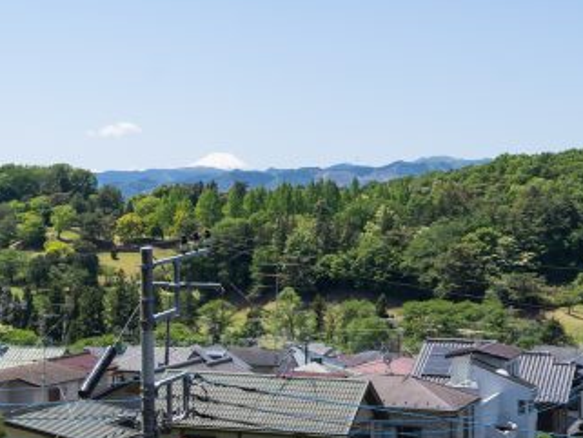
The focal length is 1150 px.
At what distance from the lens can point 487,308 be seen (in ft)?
263

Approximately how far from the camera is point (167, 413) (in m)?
15.4

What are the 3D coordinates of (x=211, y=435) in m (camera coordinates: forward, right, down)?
(27.08, -1.88, 5.02)

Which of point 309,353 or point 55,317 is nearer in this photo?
point 309,353

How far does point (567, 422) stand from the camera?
144ft

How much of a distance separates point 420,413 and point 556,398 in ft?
40.3

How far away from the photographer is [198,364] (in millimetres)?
39963

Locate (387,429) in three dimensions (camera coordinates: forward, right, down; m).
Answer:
(29.63, 2.40, 5.30)

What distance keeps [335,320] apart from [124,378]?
133ft

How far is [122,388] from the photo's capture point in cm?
3681

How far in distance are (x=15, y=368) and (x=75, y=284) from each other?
34666mm

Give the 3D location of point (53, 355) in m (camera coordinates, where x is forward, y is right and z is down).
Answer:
(50.65, -10.50, 6.00)

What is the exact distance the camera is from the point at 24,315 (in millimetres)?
78807

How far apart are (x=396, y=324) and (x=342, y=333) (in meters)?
7.44

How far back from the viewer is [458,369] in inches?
1343

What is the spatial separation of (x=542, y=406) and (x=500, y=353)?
5117 mm

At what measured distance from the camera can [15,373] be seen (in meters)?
42.6

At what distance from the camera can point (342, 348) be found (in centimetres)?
6786

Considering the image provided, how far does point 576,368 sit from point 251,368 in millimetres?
12672
